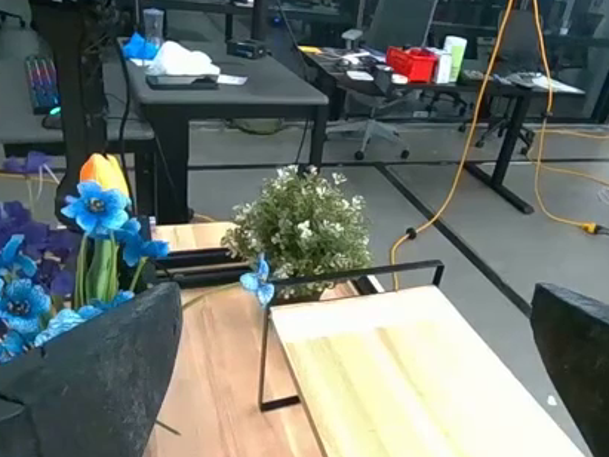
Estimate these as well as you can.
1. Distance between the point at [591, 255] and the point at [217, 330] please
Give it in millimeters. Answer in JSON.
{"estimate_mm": 2683}
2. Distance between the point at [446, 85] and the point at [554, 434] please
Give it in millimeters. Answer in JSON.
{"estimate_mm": 2299}
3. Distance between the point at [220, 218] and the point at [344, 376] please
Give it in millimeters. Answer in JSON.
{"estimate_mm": 2183}
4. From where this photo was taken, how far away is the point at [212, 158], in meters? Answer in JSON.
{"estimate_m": 3.107}
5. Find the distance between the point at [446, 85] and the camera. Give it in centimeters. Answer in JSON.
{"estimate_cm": 242.8}
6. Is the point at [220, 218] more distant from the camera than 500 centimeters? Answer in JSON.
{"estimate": false}
